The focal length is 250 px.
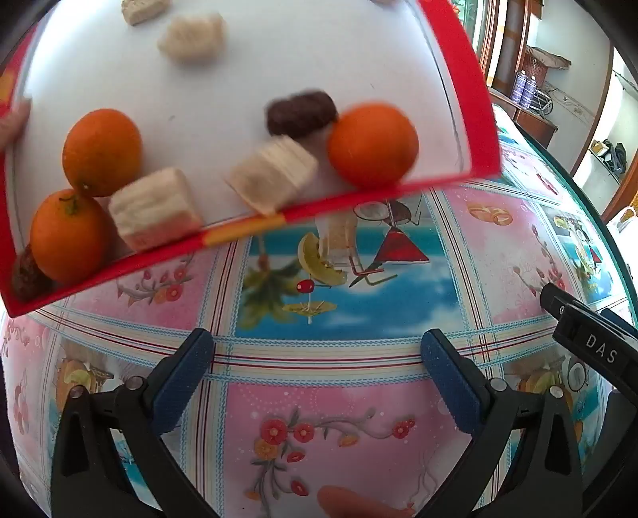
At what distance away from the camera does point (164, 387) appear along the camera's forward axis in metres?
0.062

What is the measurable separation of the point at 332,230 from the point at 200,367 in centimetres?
10.7

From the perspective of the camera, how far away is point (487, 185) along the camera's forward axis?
0.628 feet

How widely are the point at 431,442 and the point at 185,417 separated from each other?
0.113 m

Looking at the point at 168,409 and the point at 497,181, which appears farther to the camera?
the point at 497,181

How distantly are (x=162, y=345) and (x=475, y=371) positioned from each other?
0.469 ft

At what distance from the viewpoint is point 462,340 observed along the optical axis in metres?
0.109

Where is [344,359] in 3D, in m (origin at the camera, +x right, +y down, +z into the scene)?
(0.013, 0.044, 0.106)

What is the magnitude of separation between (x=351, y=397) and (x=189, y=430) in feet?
0.252

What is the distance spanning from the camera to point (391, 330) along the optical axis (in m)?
0.114

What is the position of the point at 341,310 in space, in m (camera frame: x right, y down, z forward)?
(0.012, 0.024, 0.121)

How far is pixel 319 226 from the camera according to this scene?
0.153 meters

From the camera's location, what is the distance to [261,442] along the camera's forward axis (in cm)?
8.2

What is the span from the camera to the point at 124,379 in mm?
91

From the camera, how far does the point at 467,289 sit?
4.99 inches

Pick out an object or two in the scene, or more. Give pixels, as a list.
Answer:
- brown biscuit (301,112)
- red-rimmed white tray (447,72)

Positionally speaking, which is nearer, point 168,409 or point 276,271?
point 168,409

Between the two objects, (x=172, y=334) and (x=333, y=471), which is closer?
(x=333, y=471)
